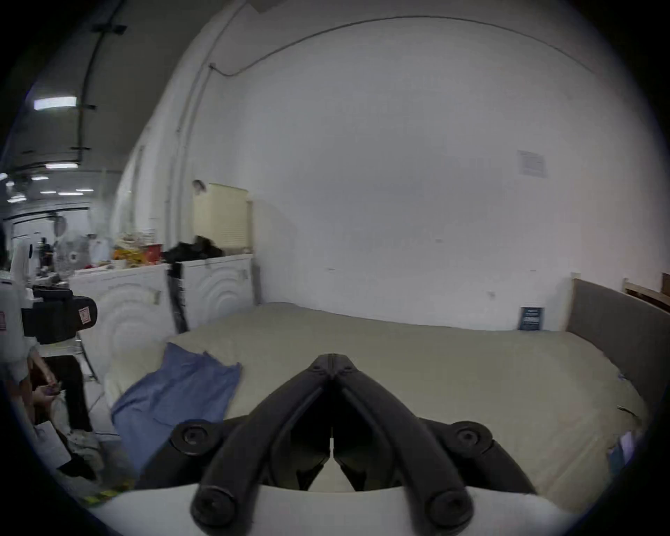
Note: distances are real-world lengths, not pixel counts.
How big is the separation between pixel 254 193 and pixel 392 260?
1.09 m

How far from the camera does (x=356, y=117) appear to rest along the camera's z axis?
1079 mm

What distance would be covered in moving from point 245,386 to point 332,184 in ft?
3.89

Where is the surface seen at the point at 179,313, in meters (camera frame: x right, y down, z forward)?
(-0.804, 0.235, 0.805)

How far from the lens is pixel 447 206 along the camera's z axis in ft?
3.04

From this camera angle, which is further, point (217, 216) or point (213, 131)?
point (213, 131)

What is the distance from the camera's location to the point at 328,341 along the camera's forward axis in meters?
0.83

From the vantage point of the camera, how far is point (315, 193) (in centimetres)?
128.1

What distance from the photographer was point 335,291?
1.29m

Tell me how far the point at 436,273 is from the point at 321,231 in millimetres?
756

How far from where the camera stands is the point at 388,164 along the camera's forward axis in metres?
1.04

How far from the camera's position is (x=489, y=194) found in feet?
2.64

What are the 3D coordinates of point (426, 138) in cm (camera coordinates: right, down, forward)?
(52.9, -75.9, 91.4)

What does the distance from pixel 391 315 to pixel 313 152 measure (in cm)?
121.5

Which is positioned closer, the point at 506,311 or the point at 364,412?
the point at 364,412

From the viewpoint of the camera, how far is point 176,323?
781mm

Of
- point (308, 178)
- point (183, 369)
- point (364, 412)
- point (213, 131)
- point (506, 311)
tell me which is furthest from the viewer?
point (213, 131)

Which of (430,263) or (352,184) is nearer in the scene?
(430,263)

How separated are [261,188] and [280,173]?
23.3 cm

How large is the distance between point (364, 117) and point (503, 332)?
1.54m

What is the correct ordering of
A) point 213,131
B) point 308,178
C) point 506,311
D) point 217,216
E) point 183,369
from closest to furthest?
1. point 183,369
2. point 506,311
3. point 217,216
4. point 308,178
5. point 213,131

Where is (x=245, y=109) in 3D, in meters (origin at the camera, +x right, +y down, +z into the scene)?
(-0.960, -1.712, 1.533)

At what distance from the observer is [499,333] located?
773 millimetres
